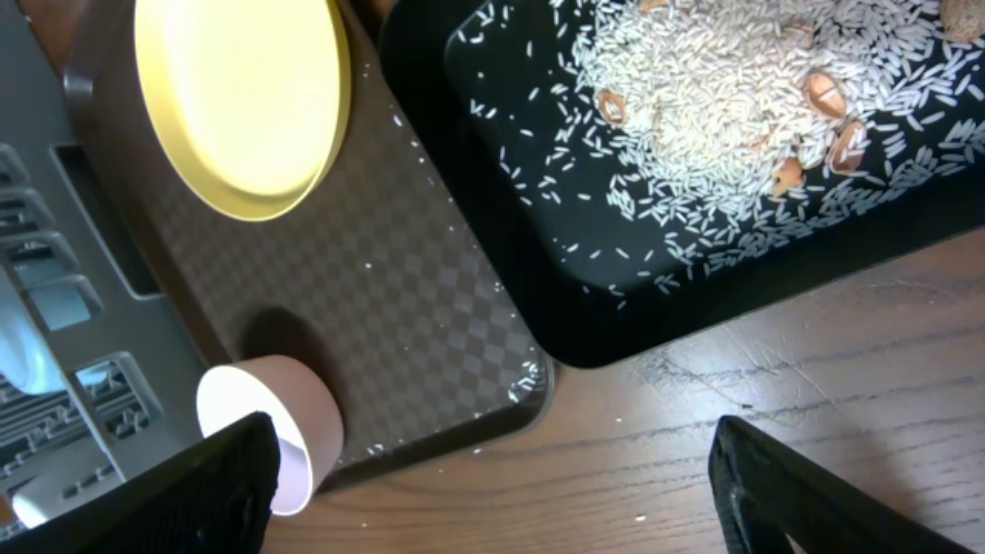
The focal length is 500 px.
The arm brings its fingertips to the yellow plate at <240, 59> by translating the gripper 16.0 cm to the left, 6.5 cm up and 27.4 cm forward.
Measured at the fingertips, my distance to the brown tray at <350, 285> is 25.4 cm.
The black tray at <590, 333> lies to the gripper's right.
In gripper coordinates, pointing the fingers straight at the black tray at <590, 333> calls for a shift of 5.0 cm to the right and 5.9 cm down.
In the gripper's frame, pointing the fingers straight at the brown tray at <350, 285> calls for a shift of 9.3 cm to the left and 7.2 cm down.
